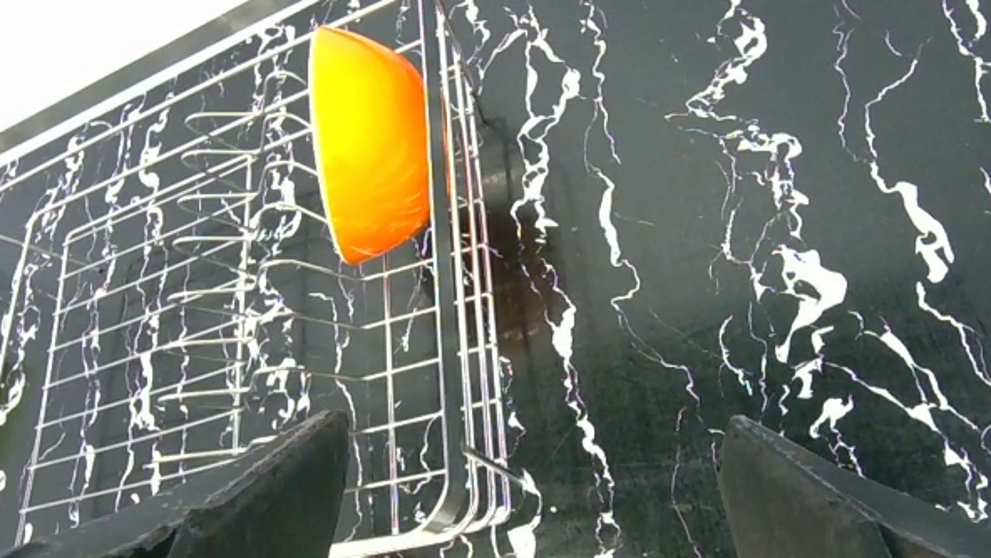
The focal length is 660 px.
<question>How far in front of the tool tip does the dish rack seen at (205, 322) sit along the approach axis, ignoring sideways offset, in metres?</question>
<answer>0.234 metres.</answer>
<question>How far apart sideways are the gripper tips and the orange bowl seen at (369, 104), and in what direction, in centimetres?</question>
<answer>7.1 centimetres to the left.</answer>
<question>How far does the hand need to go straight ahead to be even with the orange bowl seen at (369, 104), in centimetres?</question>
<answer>18.9 centimetres.</answer>
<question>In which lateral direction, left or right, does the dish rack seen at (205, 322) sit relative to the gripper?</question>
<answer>Left.</answer>
